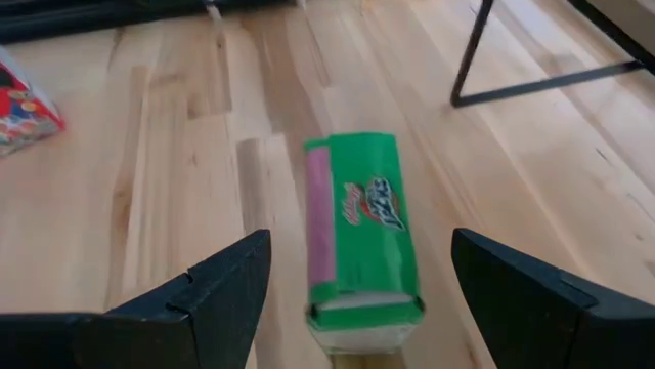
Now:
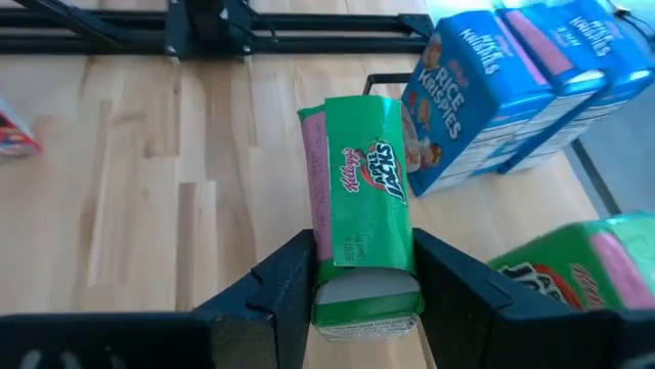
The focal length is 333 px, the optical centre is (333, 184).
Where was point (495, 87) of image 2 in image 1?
out of view
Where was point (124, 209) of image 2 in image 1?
[168, 182]
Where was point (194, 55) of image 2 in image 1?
[237, 5]
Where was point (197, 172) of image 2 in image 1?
[257, 126]
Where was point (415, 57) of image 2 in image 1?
out of view
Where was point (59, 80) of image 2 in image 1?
[87, 55]
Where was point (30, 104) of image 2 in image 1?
[55, 83]
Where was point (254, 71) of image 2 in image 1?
[311, 10]
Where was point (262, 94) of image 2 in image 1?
[325, 31]
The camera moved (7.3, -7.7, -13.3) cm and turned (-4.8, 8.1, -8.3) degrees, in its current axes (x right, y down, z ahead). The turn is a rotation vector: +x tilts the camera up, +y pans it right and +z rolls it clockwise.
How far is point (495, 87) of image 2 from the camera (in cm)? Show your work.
In image 1: out of view, so can't triangulate
Estimated depth ≈ 18.3 cm
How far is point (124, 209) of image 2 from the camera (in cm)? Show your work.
In image 1: (168, 182)
Lens distortion: small
With the camera's turn undone = (168, 182) rotated by (4.8, -8.1, 8.3) degrees = (108, 123)
Shift in y = 123 - 209 = -86 px
Pixels from centre = 123 - 184 = -61 px
Depth = (focal length × move down - pixels from centre × move ahead) / shift = (333 × (-7.7) - (-61) × (-13.3)) / (-86) = (-2564.1 - 811.3) / (-86) = -3375.4 / (-86) = 39.2 cm
